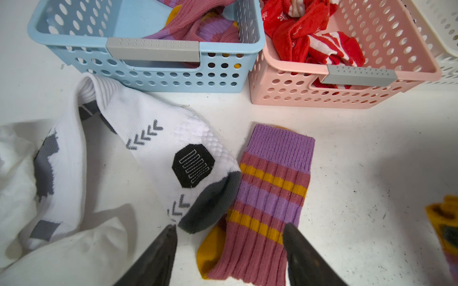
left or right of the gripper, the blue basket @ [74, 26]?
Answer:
left
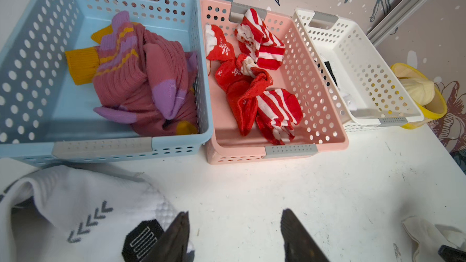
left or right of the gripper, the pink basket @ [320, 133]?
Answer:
right
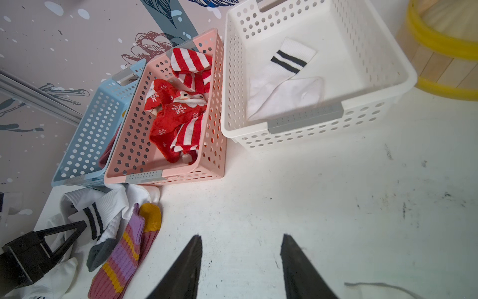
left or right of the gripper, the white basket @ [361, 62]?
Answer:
right
